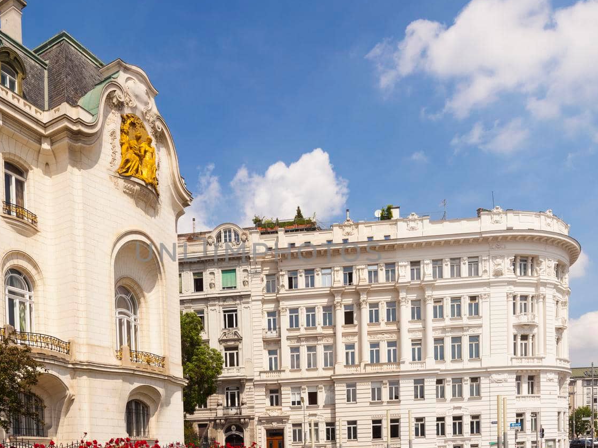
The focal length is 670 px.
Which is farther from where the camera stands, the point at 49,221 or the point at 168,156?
the point at 168,156

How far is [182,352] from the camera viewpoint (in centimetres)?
4774

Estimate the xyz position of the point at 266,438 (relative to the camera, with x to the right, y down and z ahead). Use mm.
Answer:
(-2809, 18570, 57261)

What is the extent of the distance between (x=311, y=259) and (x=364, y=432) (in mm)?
15576

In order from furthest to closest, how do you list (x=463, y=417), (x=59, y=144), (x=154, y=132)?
(x=463, y=417), (x=154, y=132), (x=59, y=144)

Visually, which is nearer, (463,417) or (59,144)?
(59,144)

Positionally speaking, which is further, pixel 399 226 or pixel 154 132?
pixel 399 226

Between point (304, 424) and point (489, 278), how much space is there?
790 inches

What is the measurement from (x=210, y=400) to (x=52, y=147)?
34.3m

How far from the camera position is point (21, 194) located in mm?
27755

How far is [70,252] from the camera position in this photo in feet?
90.0

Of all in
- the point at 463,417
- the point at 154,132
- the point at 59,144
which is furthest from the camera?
the point at 463,417

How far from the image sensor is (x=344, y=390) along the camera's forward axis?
2257 inches

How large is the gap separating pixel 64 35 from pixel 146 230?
10114mm

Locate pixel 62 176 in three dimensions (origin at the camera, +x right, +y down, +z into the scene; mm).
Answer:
(-10194, -2056, 28323)

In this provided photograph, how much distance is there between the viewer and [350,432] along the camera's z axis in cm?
5677

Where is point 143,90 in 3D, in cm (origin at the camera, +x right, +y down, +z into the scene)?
(-772, -664, 3308)

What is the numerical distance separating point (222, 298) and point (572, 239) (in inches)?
1240

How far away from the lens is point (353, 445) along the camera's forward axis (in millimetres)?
56097

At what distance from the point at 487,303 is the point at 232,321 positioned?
2174 cm

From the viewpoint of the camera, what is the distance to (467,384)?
56.5 meters

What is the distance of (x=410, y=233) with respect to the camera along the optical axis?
58899 millimetres

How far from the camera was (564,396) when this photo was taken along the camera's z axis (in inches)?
2406
